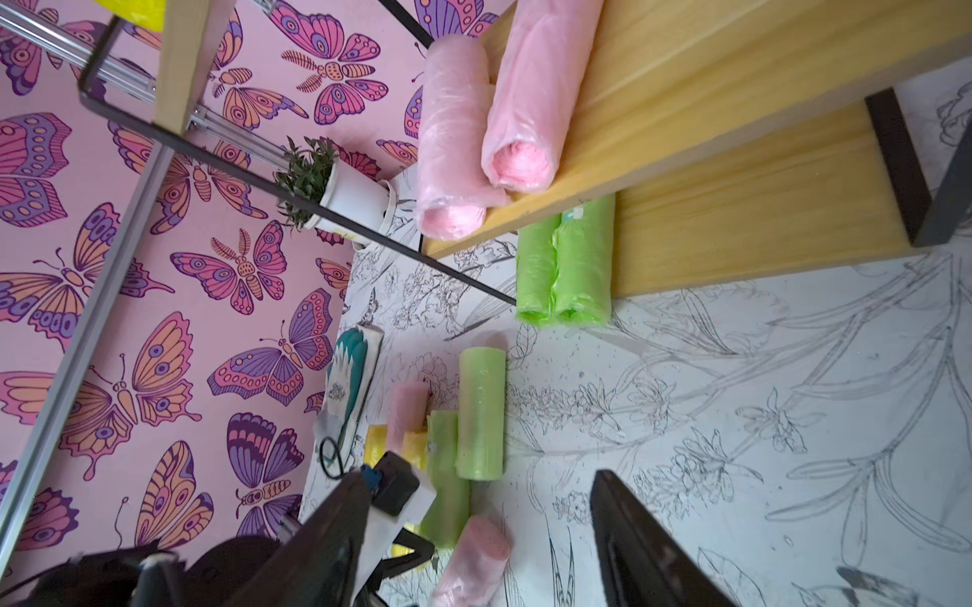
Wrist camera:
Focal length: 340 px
**Question:** Suppose a radar at the camera lens pinged once. Would the echo off the pink roll at pixel (x=552, y=32) arrive before the echo off the lime green roll at pixel (x=447, y=517)?
**Answer:** yes

**Question:** Would the pink roll at pixel (x=552, y=32) need a longer hook than the lime green roll at pixel (x=447, y=517) to pull it in to the camera?
**Answer:** no

